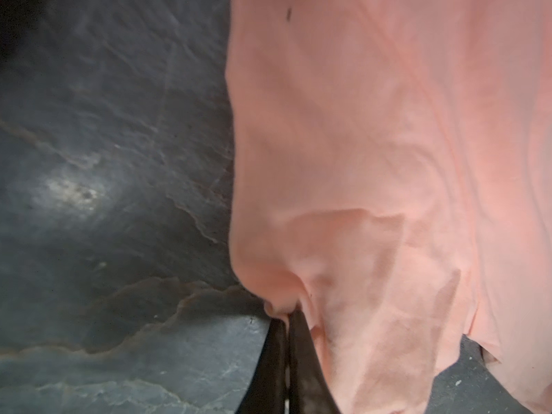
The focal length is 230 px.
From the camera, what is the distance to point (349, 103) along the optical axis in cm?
7.8

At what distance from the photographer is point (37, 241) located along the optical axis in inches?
2.56

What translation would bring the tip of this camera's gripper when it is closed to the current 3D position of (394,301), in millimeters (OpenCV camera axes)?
(57, -1, 23)

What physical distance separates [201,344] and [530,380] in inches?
16.03

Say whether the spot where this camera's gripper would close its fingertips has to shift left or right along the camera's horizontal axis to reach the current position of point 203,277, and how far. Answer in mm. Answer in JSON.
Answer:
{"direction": "left", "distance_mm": 30}

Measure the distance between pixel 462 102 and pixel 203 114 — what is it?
0.104m

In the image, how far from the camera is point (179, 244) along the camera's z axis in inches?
3.06

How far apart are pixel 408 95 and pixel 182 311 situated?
4.39 inches

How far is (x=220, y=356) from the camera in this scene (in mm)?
99

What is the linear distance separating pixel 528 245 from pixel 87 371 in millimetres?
248

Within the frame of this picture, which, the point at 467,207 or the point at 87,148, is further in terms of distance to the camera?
the point at 467,207

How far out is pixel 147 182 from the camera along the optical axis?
6.8 cm

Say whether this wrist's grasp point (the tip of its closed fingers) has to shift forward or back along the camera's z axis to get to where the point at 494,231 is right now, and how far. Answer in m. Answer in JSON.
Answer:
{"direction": "forward", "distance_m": 0.036}

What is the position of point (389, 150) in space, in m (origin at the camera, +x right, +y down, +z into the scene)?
(0.045, -0.021, 0.088)

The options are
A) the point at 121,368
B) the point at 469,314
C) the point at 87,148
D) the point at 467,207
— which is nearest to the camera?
the point at 87,148

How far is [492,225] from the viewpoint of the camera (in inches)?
5.06

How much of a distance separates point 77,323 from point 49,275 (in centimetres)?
1.7

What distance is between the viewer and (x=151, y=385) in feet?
0.305

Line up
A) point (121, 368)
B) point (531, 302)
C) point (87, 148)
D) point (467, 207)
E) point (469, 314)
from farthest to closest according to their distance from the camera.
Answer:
point (531, 302), point (469, 314), point (467, 207), point (121, 368), point (87, 148)

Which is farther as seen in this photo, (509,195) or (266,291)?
(509,195)

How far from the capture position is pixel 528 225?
143 millimetres

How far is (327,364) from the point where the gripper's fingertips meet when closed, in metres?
0.037

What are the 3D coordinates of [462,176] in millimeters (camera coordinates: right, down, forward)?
(90, -14, 106)

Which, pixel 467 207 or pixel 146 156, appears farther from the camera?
pixel 467 207

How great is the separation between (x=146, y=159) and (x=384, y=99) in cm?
8.1

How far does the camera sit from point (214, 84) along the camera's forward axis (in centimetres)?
6.5

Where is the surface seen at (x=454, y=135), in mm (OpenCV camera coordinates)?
(79, -30, 97)
